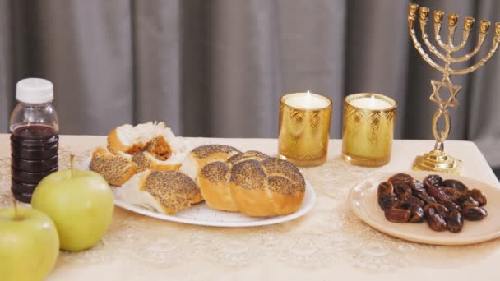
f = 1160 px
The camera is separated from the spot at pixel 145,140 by 1.50 m.
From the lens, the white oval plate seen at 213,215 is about 1.39 m away.
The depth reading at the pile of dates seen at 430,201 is 1.39 m.
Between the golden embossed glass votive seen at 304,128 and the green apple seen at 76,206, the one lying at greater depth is the golden embossed glass votive.
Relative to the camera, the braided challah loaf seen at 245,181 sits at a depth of 1.36 m.
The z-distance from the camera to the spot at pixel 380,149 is 1.58 m.
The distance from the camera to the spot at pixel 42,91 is 1.33 m.
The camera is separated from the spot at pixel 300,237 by 1.35 m.
